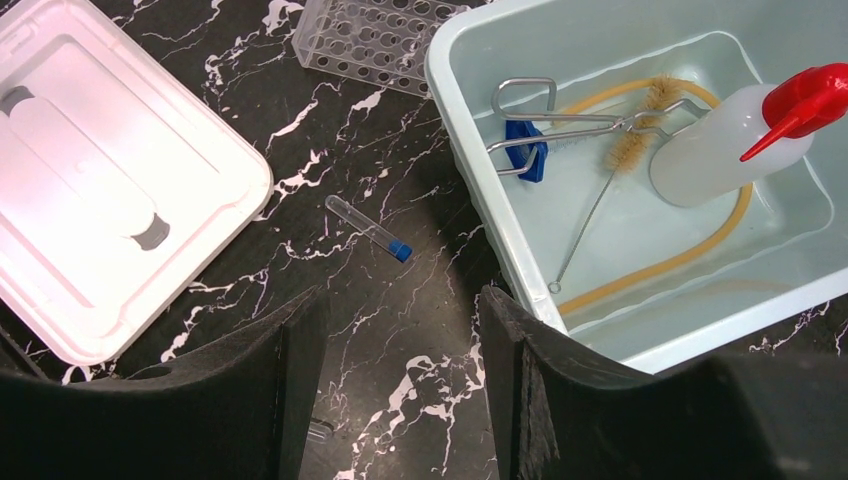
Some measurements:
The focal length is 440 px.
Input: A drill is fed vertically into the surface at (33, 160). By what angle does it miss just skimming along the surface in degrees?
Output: 90
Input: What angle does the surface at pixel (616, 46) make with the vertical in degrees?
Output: 3
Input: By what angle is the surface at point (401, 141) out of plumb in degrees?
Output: 90
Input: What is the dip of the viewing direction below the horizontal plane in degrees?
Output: 79
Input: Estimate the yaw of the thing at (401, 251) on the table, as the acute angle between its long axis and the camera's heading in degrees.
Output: 55
